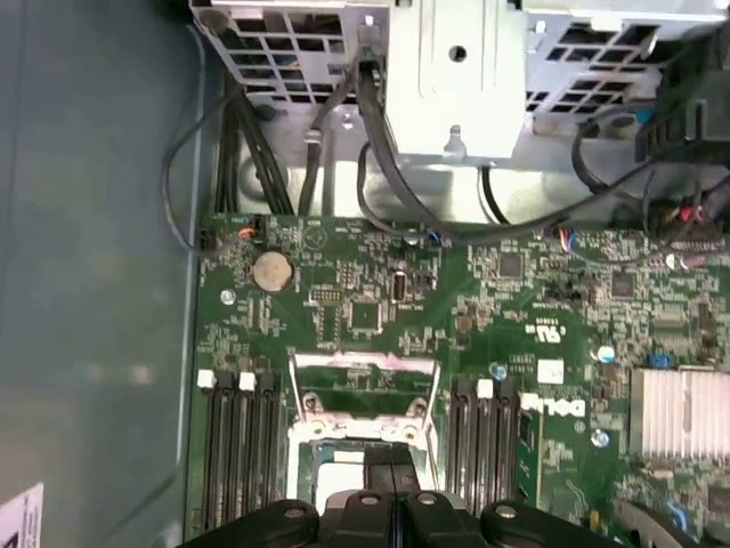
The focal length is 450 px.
(1) Give the depth of the point at (365, 361) relative to the camera. In centimetres, please. Number only.
Solution: 23.3
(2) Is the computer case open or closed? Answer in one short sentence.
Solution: The computer case is open.
(3) If you measured from the camera, how much farther would pixel (216, 338) be than pixel (311, 23)? In centimetres, please. Number only.
Solution: 6.3
(4) What is the direct line distance between the point at (365, 361) and pixel (232, 324)? In centimetres, please. Number only.
Solution: 7.2
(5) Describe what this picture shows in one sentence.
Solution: A dark gripper reaches over a green computer motherboard inside a metal case, with black cables running across the top of the board.
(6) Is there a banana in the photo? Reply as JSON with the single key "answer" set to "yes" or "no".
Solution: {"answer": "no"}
(7) What's the z-distance of pixel (646, 37) from the camera? In centimetres, please. Number only.
Solution: 17.0
